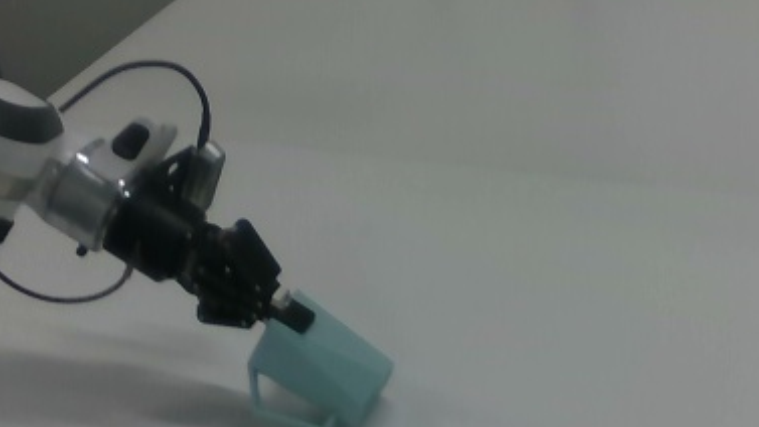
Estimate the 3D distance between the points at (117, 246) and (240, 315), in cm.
11.8
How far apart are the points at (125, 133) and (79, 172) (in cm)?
4.9
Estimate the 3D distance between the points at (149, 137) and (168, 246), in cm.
9.1
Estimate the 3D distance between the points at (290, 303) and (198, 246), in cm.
9.0
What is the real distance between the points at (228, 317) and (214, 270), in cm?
5.8
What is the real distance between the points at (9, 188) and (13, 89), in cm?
8.7
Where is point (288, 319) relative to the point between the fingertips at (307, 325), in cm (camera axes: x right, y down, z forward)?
-1.4, -0.6, -1.1
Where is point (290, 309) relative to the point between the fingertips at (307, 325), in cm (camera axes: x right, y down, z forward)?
-1.2, -1.4, -1.3
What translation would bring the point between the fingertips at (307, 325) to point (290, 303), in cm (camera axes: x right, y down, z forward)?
-1.3, -1.9, -1.0
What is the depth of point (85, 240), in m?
1.022
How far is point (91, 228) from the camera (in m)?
1.010
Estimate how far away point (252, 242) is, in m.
1.003
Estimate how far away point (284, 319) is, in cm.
102.1
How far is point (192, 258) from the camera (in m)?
1.026
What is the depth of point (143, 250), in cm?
101.0
